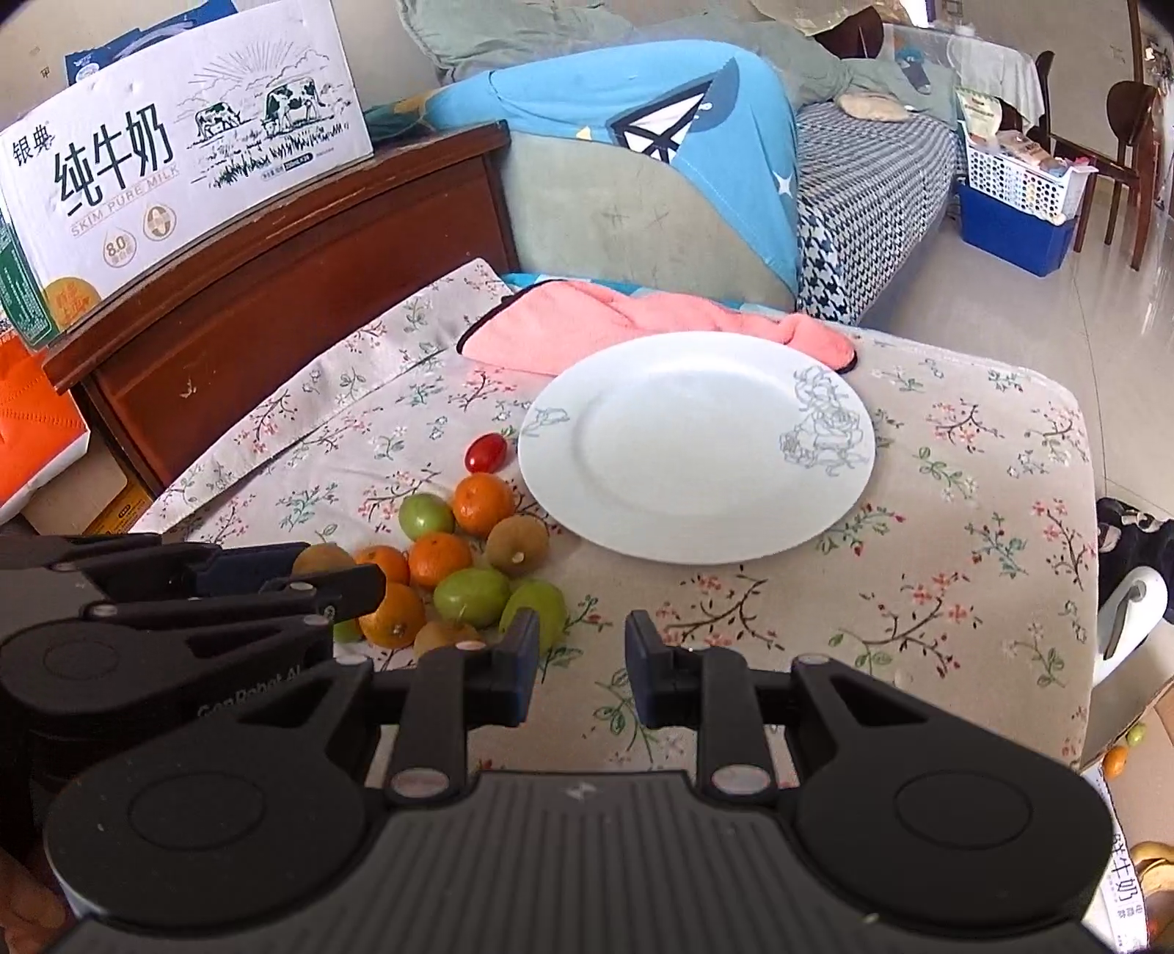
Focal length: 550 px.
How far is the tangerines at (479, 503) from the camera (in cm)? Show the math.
Actual size ~ 3.2 cm
Opposite edges: (457, 524), (504, 482)
Size in pixels = sqrt((504 - 457)**2 + (524 - 482)**2) = 63 px
Distance = focal length * actual size / size in pixels = 550 * 3.2 / 63 = 27.9 cm
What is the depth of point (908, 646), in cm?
19.8
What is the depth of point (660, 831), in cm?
4.9
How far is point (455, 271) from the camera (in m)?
0.511
